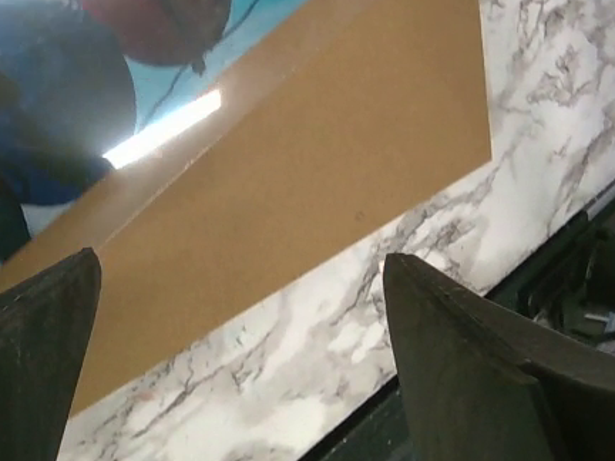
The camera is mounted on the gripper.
Q1. How far away from the viewer does pixel (32,2) sit in inches? Digits only.
A1. 6.5

Q2. Nearer to camera: pixel (37,253), or pixel (332,216)?
A2. pixel (37,253)

Q3. Is the plain brown backing board seen at (308,162) less than 20 inches away from where the picture was taken? Reply YES or NO.
A3. YES

Q4. Which would the camera see as farther away: pixel (197,179) or pixel (288,420)?
A4. pixel (288,420)

Q5. How far does the camera sit from pixel (291,184) in inches? Digits only.
A5. 9.9

